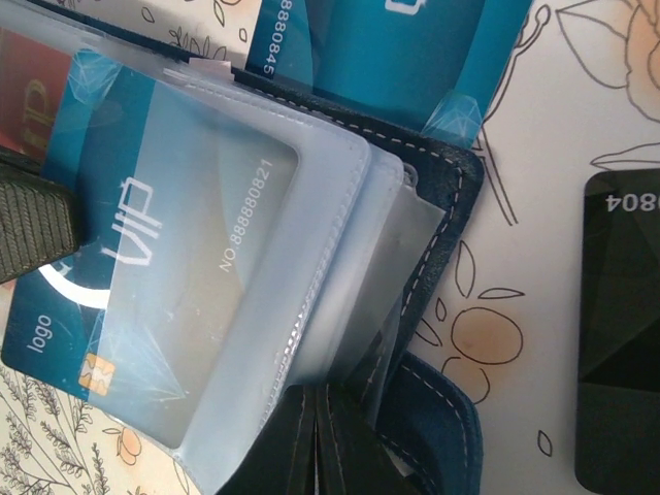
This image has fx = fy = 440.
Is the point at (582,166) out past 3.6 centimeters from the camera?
yes
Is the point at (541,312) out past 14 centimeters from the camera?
no
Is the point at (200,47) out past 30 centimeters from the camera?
no
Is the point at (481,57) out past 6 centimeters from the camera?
yes
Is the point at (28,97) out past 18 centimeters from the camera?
no
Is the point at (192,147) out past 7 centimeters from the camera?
yes
